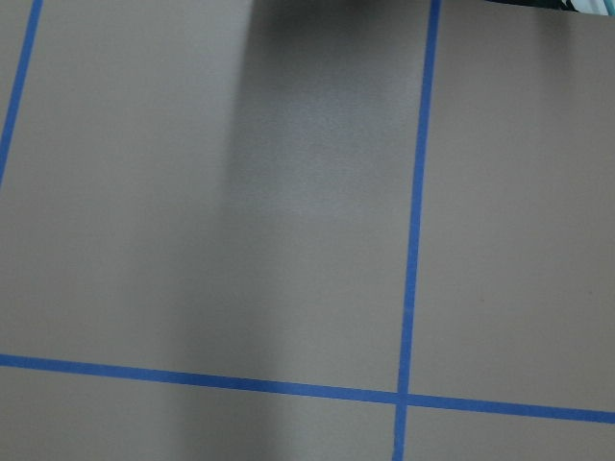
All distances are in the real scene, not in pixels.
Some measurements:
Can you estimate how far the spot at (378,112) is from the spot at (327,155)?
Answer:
Around 0.067 m.
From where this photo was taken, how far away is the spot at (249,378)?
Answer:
Around 0.399 m.
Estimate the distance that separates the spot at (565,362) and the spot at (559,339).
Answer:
Around 0.021 m.
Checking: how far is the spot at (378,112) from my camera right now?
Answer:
Around 0.439 m.
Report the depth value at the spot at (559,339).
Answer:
Around 0.413 m.
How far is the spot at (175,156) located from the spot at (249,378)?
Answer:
Around 0.220 m.
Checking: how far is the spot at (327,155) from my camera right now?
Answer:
Around 0.431 m.
